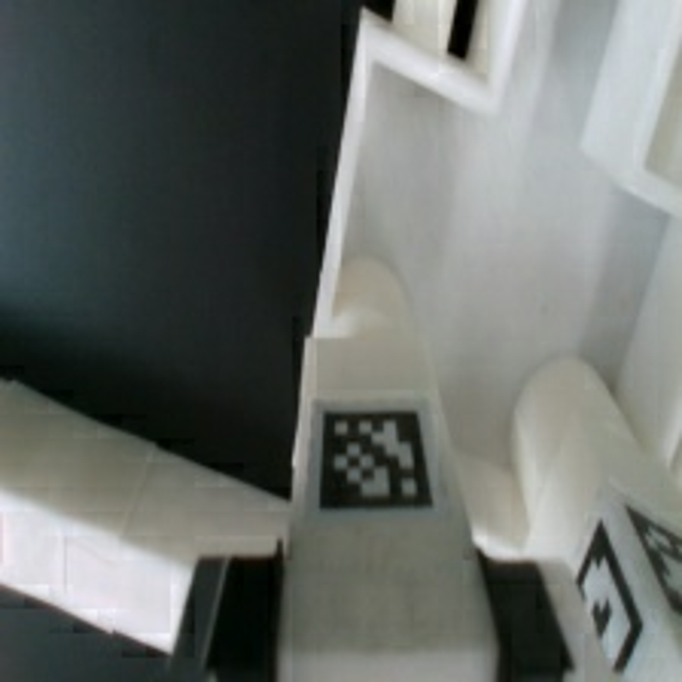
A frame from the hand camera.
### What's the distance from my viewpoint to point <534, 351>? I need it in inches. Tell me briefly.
Measured from the camera, point <534, 351> is 6.1 in away.

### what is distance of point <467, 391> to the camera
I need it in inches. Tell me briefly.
Point <467, 391> sits 6.3 in from the camera.

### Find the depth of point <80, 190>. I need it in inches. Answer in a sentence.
Relative to the camera, point <80, 190> sits at a depth of 5.9 in.

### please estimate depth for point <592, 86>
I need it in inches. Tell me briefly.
The camera's distance to point <592, 86> comes out to 5.4 in.

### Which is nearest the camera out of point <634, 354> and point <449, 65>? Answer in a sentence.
Looking at point <634, 354> and point <449, 65>, the camera sits closer to point <449, 65>.

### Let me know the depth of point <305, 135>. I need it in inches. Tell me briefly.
The camera's distance to point <305, 135> comes out to 5.7 in.

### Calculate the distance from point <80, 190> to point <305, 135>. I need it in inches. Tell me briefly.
Straight-line distance, point <80, 190> to point <305, 135>: 2.8 in.

